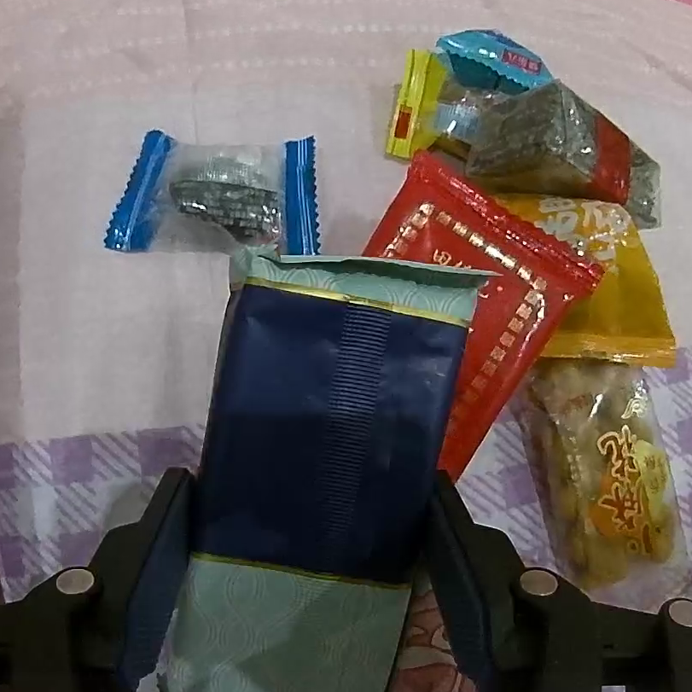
If you edit the photo so the blue packet at column 190, row 198 and the red packet at column 441, row 221 trade places, would the blue packet at column 190, row 198 then be on the left or right of the red packet at column 441, row 221? Right
From the camera, which is not to the left of the other, the blue packet at column 190, row 198 or the red packet at column 441, row 221? The red packet
